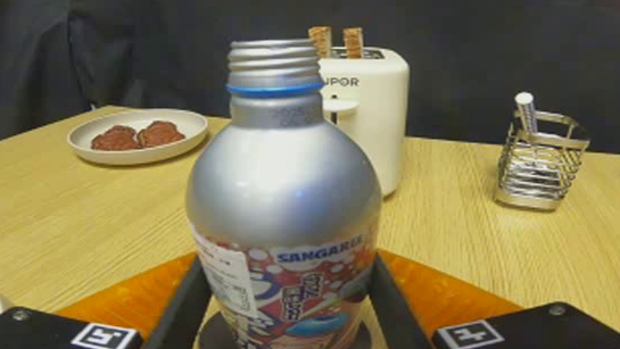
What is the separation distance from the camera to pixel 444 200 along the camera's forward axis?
1.276 ft

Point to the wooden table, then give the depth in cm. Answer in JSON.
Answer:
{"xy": [18, 207], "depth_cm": 32.9}

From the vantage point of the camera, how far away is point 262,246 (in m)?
0.103

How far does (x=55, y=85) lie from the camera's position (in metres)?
0.771

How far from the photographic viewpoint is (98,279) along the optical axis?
0.816 feet

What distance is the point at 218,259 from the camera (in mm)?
114

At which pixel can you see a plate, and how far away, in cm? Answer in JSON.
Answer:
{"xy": [139, 157], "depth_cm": 44.8}

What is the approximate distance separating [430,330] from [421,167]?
0.385 m

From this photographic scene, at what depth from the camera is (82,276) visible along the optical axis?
0.247 metres

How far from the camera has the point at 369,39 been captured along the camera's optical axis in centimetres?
64.4

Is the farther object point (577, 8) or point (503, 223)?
point (577, 8)

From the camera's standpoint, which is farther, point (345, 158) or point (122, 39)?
point (122, 39)

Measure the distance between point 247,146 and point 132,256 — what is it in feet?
0.788

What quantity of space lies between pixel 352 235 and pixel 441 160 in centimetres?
39.6

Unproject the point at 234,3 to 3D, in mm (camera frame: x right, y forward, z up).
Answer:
(-155, 697, 411)

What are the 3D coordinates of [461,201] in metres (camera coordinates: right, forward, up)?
(0.164, 0.382, -0.037)

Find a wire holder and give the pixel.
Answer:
[539, 161]

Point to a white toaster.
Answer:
(377, 105)

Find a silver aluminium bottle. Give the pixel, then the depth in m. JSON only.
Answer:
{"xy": [280, 184], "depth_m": 0.102}

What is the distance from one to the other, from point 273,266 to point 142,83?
943 millimetres

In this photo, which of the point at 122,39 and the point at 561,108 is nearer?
the point at 561,108

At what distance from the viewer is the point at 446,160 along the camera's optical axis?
47.1cm
